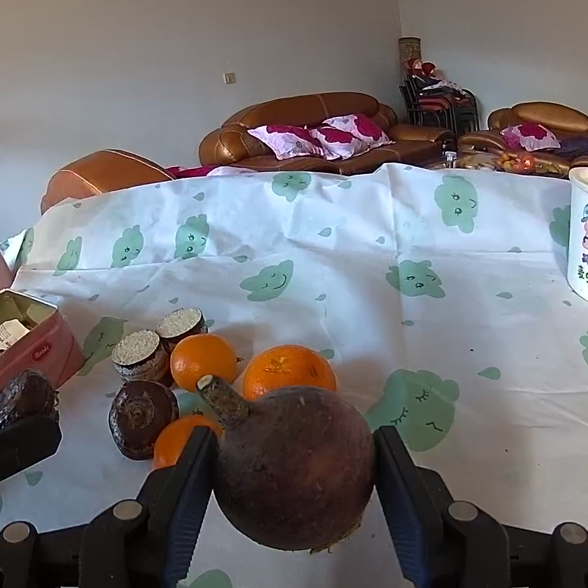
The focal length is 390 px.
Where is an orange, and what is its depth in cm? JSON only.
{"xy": [285, 366], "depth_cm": 18.9}
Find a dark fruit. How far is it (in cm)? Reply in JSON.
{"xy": [295, 457], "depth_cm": 9.2}
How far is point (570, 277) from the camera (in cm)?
26.9
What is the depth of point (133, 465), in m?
0.187
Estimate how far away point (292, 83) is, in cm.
285.7
